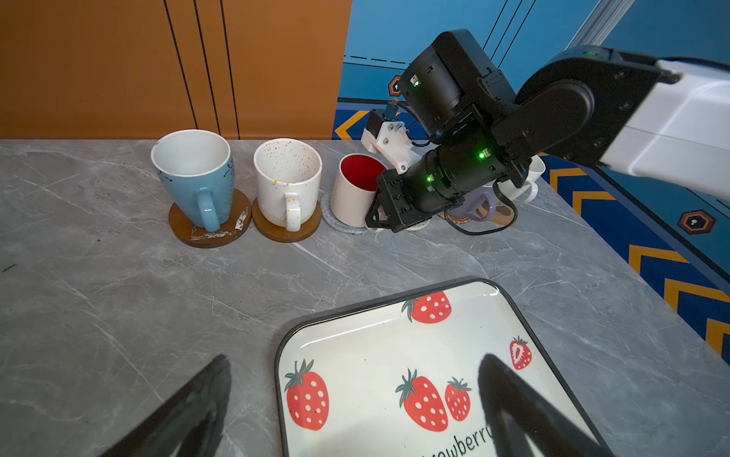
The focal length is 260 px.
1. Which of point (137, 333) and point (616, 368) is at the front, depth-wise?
Point (137, 333), by the look of it.
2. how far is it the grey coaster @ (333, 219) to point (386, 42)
Straight line: 34.3 cm.
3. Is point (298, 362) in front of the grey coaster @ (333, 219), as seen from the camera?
yes
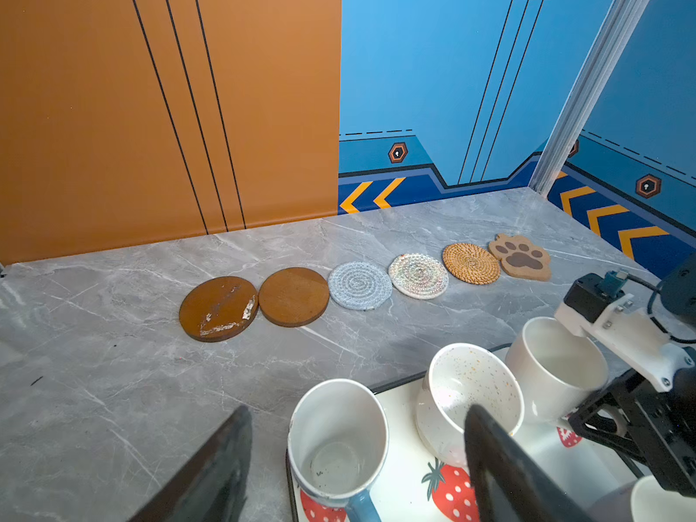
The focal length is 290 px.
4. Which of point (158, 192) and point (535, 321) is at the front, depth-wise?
Point (535, 321), by the look of it.
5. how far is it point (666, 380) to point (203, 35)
Straight line: 62.1 cm.
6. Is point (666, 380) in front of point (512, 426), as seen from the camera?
yes
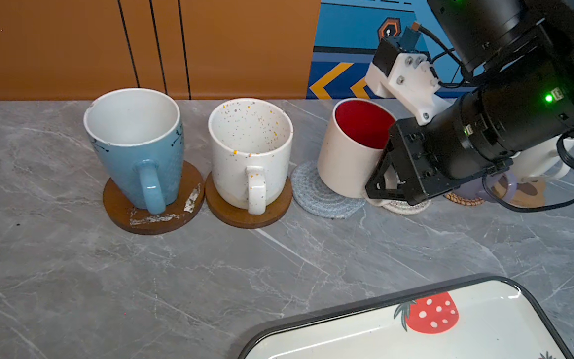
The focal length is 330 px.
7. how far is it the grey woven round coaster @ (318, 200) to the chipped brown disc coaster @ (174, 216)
Straight line: 17.6 cm.
